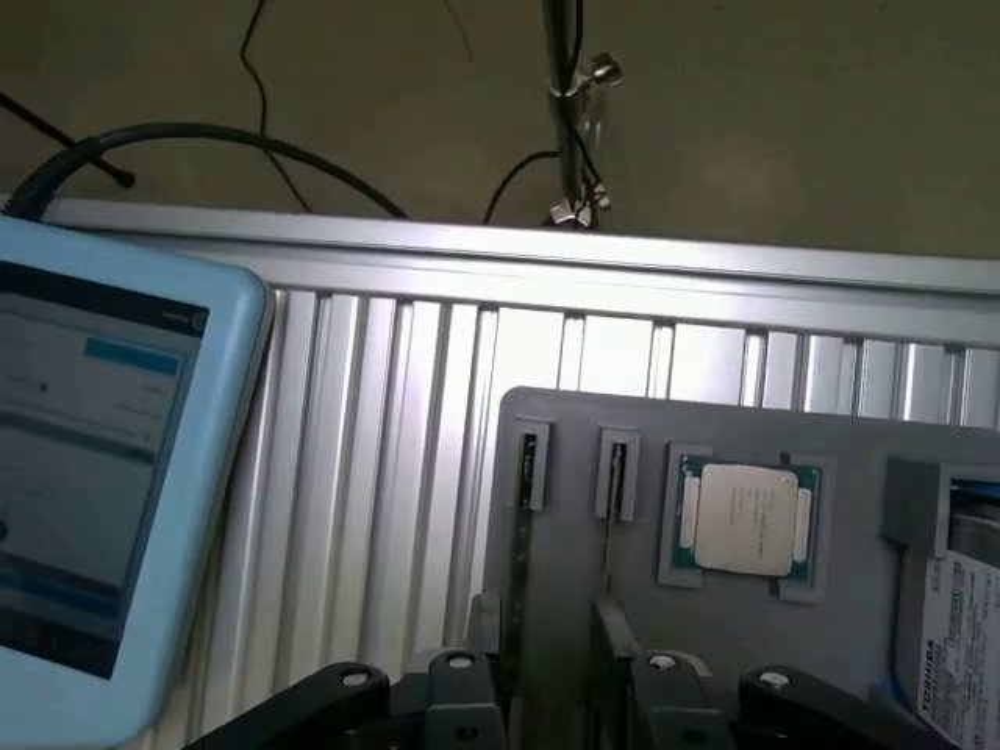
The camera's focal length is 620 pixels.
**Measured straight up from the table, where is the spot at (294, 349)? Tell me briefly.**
It's 0.000m up.

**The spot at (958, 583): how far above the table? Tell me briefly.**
Its height is 0.051m.

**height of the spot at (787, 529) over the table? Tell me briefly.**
It's 0.021m up.

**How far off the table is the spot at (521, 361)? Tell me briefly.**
It's 0.000m up.

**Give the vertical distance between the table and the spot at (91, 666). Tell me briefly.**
Its height is 0.037m.

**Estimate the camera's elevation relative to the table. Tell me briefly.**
The camera is at 0.276m.

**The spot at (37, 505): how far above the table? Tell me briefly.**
Its height is 0.031m.

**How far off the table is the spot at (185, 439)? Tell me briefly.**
It's 0.036m up.

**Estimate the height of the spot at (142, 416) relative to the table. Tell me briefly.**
It's 0.031m up.

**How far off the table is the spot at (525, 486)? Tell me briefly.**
Its height is 0.027m.

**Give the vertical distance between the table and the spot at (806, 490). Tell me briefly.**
It's 0.019m up.

